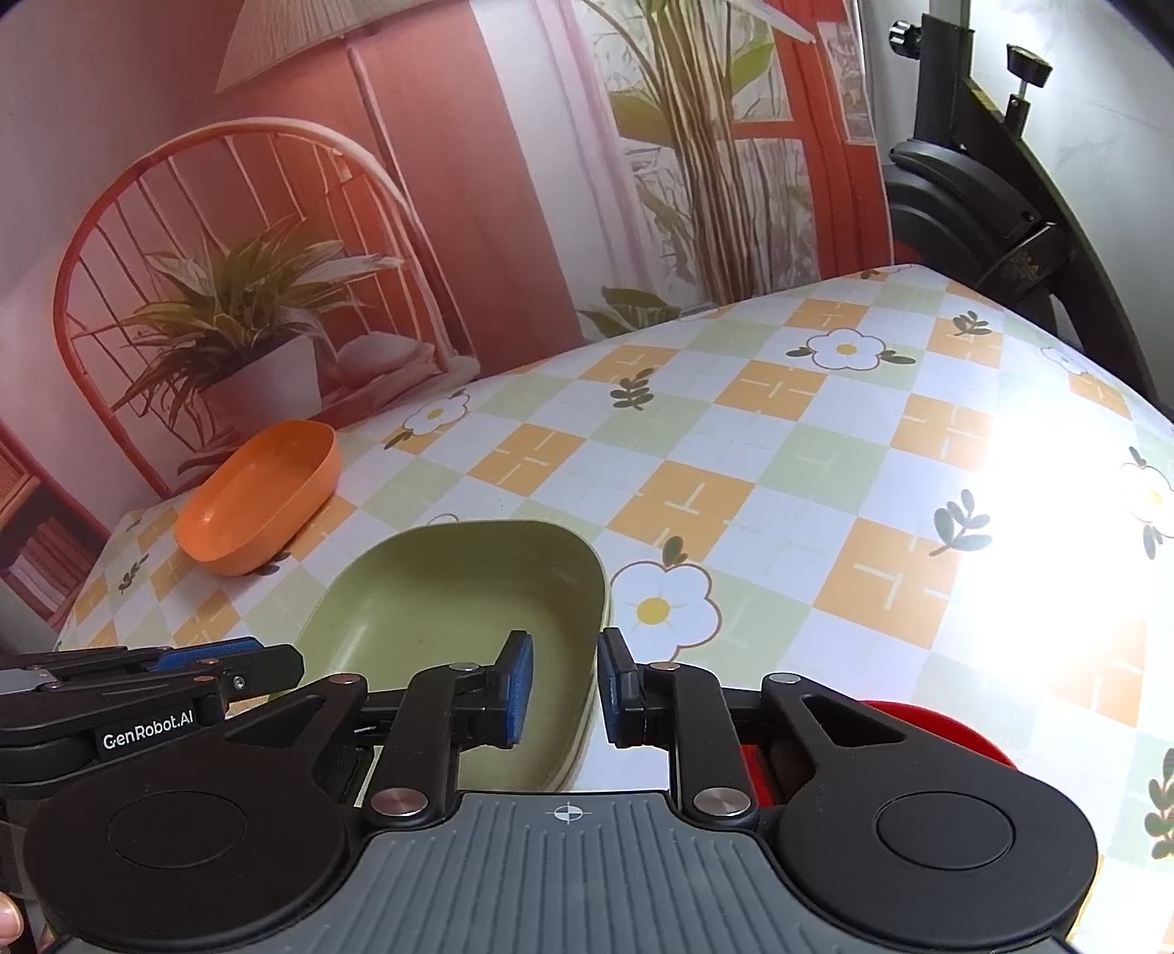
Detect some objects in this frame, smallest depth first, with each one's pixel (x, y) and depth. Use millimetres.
1. green plastic bowl: [420, 598]; 232 mm
2. orange plastic bowl: [260, 498]; 408 mm

